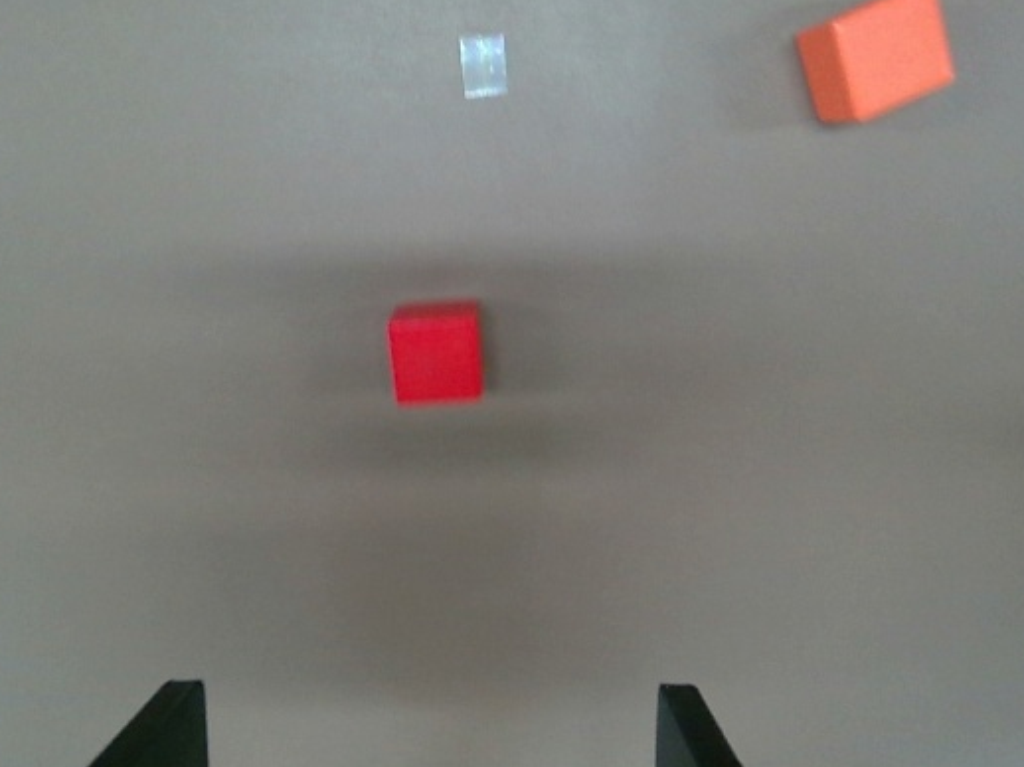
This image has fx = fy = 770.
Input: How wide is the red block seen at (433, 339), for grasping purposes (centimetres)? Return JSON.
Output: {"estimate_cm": 5.1}
